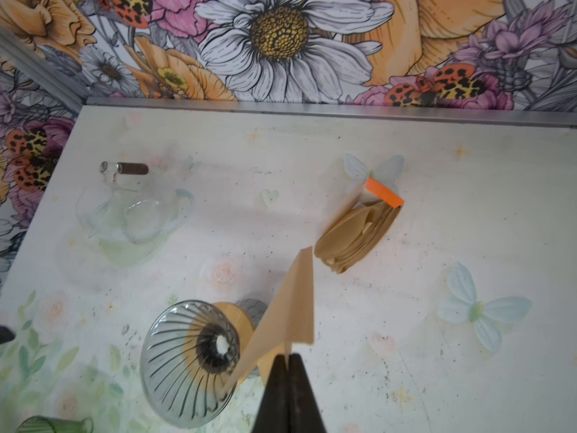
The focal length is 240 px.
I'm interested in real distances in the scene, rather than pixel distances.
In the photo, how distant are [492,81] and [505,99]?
0.165 feet

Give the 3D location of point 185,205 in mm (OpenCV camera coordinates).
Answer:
(-213, -19, 504)

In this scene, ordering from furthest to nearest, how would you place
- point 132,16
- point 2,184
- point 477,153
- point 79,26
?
point 2,184, point 79,26, point 132,16, point 477,153

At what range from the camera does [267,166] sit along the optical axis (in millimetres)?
489

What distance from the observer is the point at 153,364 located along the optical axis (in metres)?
0.249

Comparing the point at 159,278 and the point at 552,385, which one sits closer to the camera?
the point at 552,385

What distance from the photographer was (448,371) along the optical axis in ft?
1.077

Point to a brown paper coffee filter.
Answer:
(292, 296)

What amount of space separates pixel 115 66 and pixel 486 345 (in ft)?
2.846

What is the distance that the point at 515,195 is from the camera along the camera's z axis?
14.91 inches

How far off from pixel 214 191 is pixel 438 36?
43.5 cm

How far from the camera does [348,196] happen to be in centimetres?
42.8

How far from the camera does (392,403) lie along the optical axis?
0.330m

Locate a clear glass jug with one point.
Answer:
(135,214)

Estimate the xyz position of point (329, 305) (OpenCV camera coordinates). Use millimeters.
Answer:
(66, 136, 386)

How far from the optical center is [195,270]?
0.456m

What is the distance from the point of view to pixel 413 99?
1.527ft

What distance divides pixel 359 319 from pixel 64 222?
67.9 cm

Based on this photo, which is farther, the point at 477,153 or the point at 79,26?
the point at 79,26
